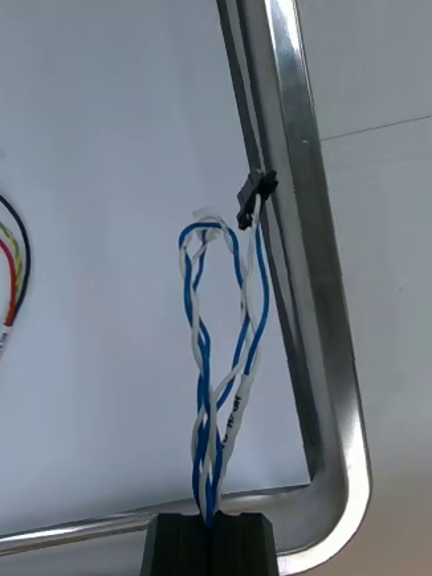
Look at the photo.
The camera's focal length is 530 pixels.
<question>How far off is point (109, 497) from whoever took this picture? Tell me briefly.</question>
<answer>Depth: 0.239 metres.</answer>
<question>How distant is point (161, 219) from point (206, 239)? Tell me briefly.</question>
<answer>It's about 0.020 metres.</answer>
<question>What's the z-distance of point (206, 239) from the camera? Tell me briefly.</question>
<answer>The depth is 0.218 metres.</answer>
